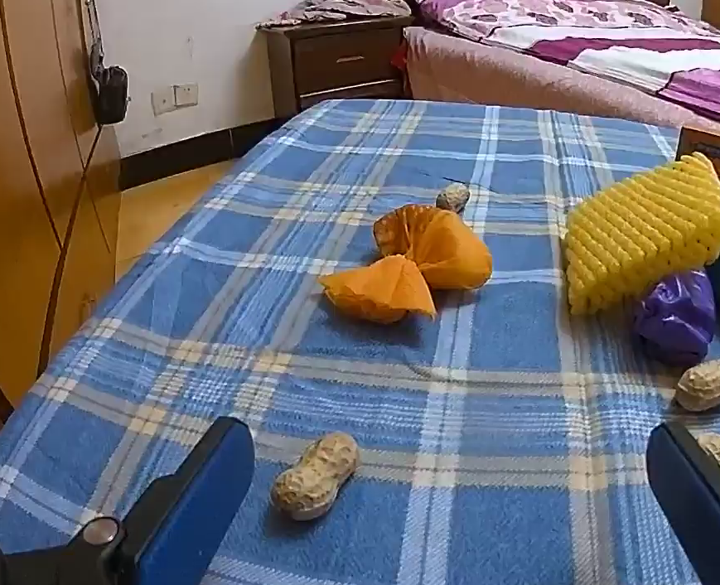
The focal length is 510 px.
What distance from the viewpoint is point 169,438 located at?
0.17 m

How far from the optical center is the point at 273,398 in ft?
0.59

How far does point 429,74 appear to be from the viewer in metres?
1.52

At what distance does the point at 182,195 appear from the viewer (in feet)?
5.66

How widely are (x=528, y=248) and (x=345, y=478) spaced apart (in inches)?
6.03

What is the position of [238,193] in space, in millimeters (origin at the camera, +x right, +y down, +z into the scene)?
(-77, -61, 309)

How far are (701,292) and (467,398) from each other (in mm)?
100

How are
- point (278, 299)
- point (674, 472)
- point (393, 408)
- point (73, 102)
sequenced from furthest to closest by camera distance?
point (73, 102) → point (278, 299) → point (393, 408) → point (674, 472)

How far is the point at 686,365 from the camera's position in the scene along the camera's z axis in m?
0.17

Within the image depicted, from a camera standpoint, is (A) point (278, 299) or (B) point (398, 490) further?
(A) point (278, 299)

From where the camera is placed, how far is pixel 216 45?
169.0cm

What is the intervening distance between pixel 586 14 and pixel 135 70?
1.72 m

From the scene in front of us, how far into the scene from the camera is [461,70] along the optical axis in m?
1.37

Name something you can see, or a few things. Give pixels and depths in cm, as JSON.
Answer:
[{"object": "tan peanut shell", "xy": [314, 475], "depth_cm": 13.6}]

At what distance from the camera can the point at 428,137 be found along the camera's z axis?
1.261 feet

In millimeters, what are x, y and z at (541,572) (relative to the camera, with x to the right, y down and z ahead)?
(45, 76, 116)

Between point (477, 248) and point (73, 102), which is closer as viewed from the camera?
point (477, 248)

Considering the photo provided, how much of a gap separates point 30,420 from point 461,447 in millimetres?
168
